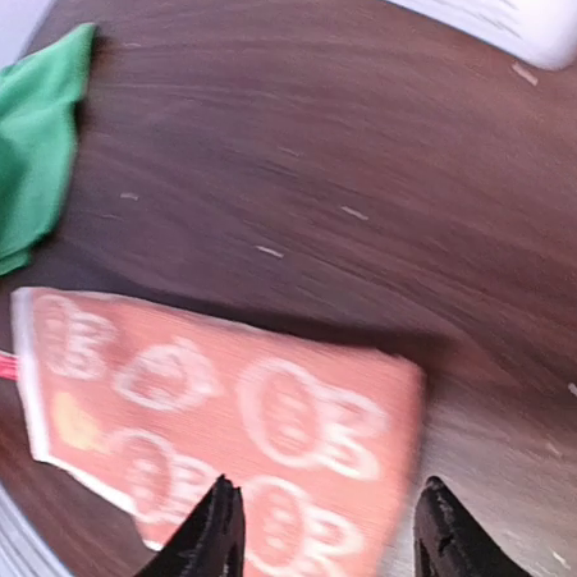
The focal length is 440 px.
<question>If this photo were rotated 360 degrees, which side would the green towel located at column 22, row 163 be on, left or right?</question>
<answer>left</answer>
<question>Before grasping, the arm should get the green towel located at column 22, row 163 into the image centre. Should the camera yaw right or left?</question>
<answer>left</answer>
